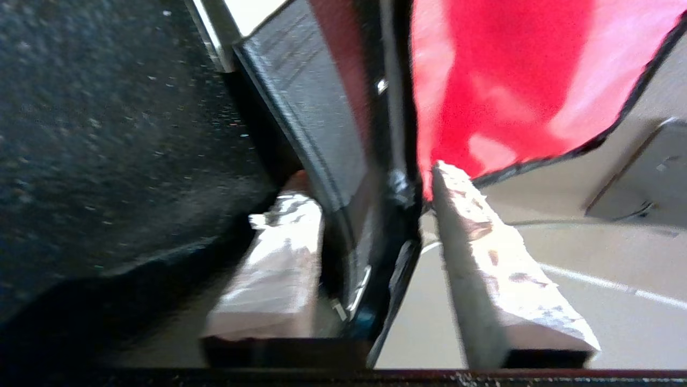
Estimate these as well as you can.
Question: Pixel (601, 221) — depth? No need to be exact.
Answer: 17 in or so.

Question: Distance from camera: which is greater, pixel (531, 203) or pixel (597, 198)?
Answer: That would be pixel (531, 203).

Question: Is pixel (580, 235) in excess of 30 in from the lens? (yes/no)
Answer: no

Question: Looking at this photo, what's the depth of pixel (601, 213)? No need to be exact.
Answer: Around 16 in.

